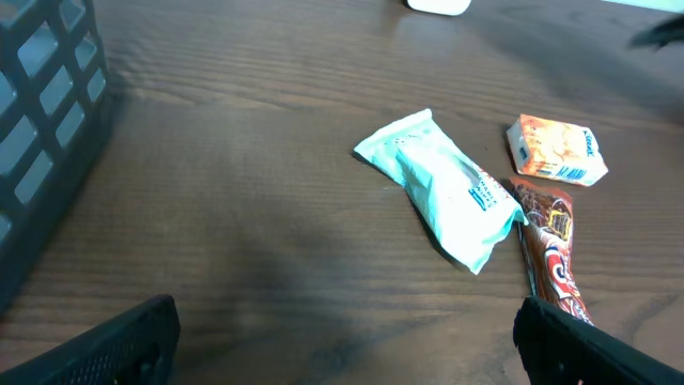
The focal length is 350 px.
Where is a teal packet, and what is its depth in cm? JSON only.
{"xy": [468, 208], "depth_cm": 22.9}
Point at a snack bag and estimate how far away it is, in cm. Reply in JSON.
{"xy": [554, 145], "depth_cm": 29.5}
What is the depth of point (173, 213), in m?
0.219
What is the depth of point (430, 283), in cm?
22.7
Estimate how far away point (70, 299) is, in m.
0.179
